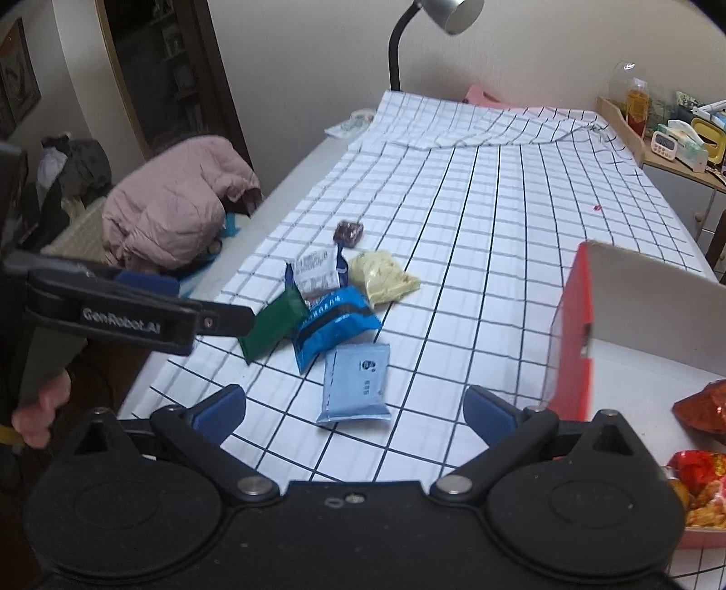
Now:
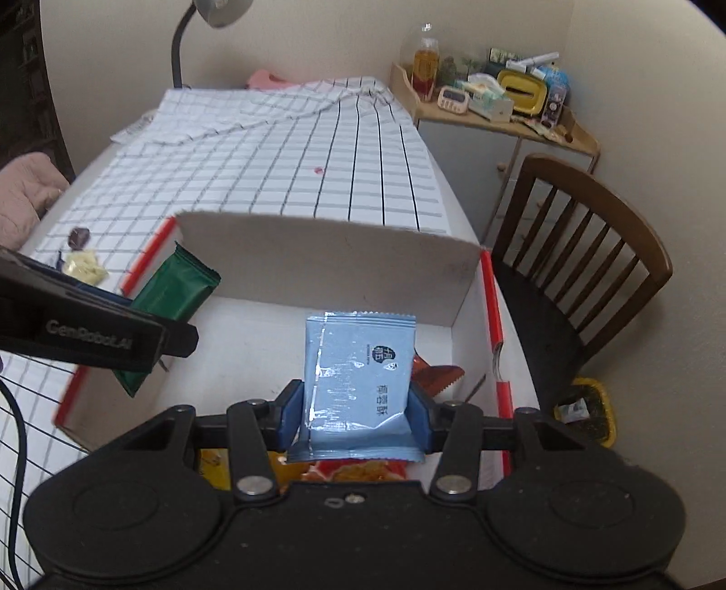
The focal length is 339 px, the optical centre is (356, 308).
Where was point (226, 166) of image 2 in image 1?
[501, 185]
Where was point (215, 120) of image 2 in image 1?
[453, 132]
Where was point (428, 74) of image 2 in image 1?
[641, 116]
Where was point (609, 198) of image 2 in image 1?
out of view
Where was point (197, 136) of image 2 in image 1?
[445, 145]
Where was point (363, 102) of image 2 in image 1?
[593, 137]
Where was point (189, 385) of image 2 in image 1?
hidden
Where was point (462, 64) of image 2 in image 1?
[658, 106]
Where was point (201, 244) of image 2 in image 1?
[596, 279]
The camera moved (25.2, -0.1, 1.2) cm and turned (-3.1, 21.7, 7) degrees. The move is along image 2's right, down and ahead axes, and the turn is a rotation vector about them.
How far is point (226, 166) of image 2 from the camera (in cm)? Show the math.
In image 1: (501, 185)
Lens distortion: too large to triangulate
Estimated depth ≈ 54.4 cm
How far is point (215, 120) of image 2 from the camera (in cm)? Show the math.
In image 1: (453, 132)
Lens distortion: too large to triangulate
Estimated depth ≈ 68.9 cm
